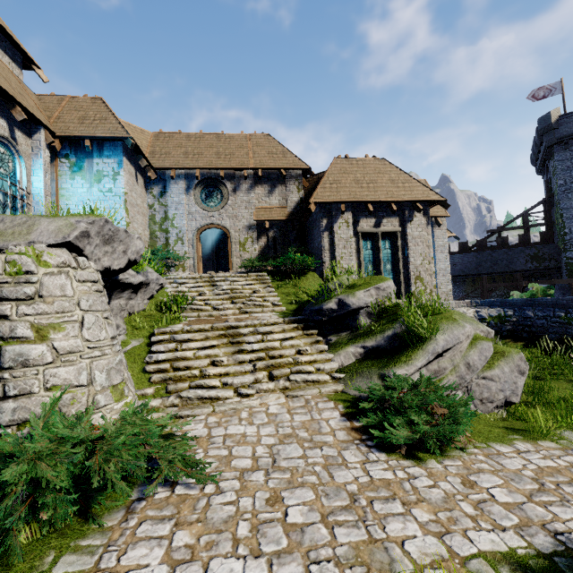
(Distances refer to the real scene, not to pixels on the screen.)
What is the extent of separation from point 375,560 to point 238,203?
16.0m

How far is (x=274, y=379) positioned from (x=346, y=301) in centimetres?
320

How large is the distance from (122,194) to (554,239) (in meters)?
43.3

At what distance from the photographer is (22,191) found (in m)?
10.9

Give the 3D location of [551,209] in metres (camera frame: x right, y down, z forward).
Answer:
(30.63, -8.83, 33.06)

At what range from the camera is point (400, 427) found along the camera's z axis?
16.0 ft

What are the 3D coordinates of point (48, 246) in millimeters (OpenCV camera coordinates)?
(-4029, -675, 4855)

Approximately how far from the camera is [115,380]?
4840 millimetres

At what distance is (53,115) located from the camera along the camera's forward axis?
1305cm

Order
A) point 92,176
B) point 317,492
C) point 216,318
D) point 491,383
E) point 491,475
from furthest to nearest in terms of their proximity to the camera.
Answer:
point 92,176 > point 216,318 > point 491,383 > point 491,475 > point 317,492

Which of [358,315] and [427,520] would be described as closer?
[427,520]

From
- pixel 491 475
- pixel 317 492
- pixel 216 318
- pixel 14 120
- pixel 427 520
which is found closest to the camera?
pixel 427 520

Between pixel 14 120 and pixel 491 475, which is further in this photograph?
pixel 14 120

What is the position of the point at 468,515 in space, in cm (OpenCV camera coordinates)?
(221, 278, 348)

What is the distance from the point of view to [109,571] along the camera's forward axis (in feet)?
8.87

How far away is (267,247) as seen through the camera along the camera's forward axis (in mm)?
16797

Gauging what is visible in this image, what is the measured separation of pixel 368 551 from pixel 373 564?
0.15 meters

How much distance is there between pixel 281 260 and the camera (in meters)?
14.1

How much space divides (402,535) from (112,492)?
3.66m

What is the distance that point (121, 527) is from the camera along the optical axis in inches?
127

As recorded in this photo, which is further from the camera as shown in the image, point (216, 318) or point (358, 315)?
point (216, 318)

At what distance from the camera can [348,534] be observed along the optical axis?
10.4 ft

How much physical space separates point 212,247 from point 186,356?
49.5ft
